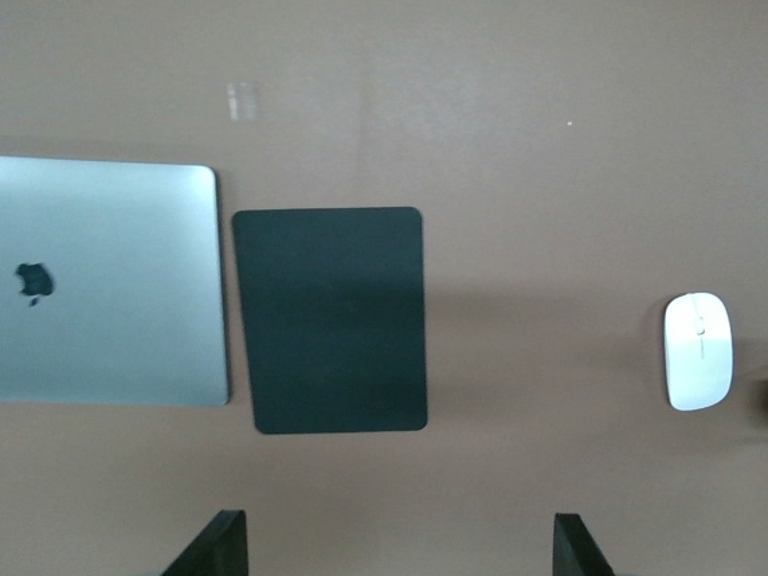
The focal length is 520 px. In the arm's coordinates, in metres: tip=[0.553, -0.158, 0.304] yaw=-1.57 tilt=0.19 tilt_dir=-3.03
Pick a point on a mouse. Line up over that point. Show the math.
Mouse: pixel (700, 355)
Going straight down, the gripper lands at: (413, 301)
Offset right in the picture: about 0.255 m
Offset up in the picture: about -0.052 m
Picture right, in the arm's axes = (cos(yaw), sin(yaw)) = (cos(-1.57), sin(-1.57)) = (0.001, -1.000)
Picture up, in the arm's axes = (-sin(yaw), cos(yaw)) = (1.000, 0.001)
Move = offset right * picture right + offset up * picture up = 0.255 * (0.001, -1.000) + (-0.052) * (1.000, 0.001) = (-0.052, -0.255) m
Target = tip + move = (0.553, -0.158) + (-0.052, -0.255) = (0.501, -0.413) m
Length of the move = sqrt((-0.052)^2 + (-0.255)^2) = 0.260 m
Lined up before the move (within 0.02 m)? 0.260 >= 0.02, so no
